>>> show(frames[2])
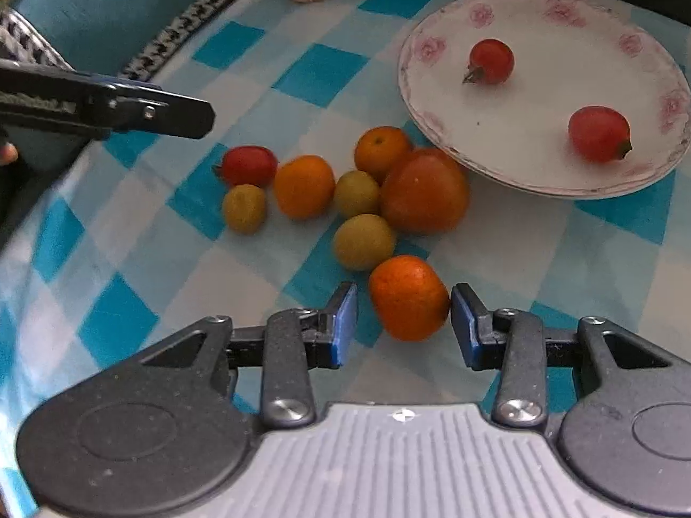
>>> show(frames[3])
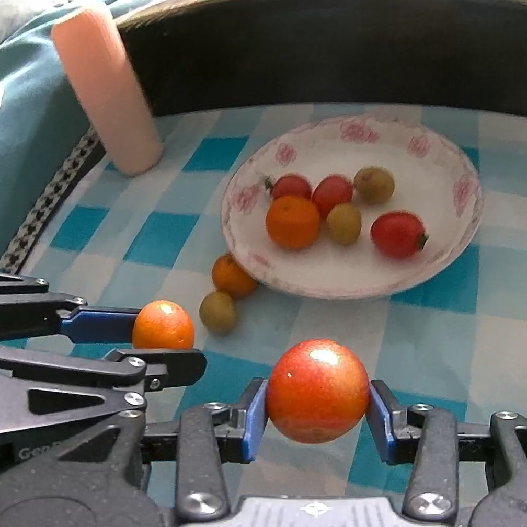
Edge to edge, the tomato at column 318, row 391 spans thirty-five millimetres.
